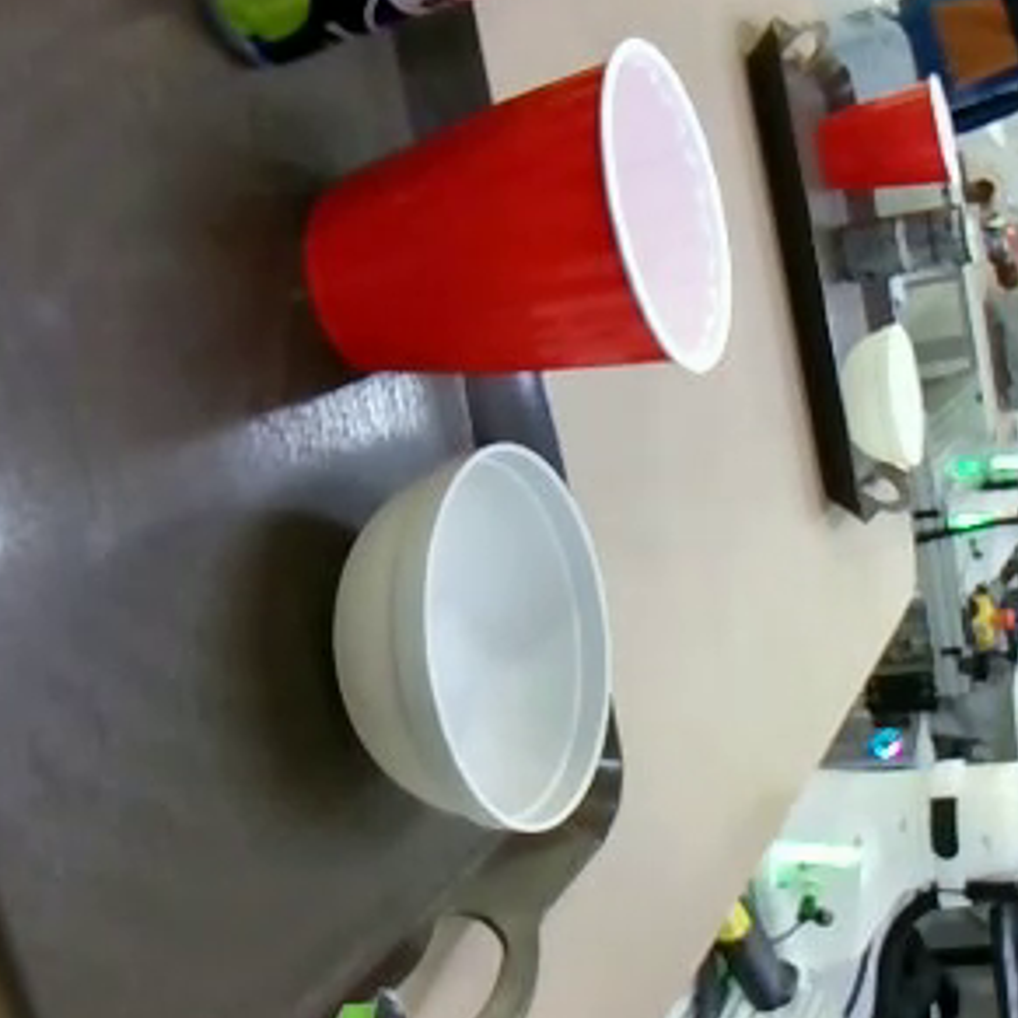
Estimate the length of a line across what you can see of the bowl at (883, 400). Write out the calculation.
Real size ~ 10.7 cm
Edge pixels: (871, 333), (893, 464)
Size in the image = sqrt((893 - 871)**2 + (464 - 333)**2) = 133 px
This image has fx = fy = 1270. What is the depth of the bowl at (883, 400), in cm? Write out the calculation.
Distance = focal length * real size / size in the image = 1270 * 10.7 / 133 = 102.2 cm
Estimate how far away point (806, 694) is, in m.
0.85
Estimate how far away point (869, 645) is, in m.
1.06
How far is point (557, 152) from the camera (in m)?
0.32
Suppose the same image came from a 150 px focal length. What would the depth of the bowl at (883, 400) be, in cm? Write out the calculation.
Distance = focal length * real size / size in the image = 150 * 10.7 / 133 = 12.1 cm
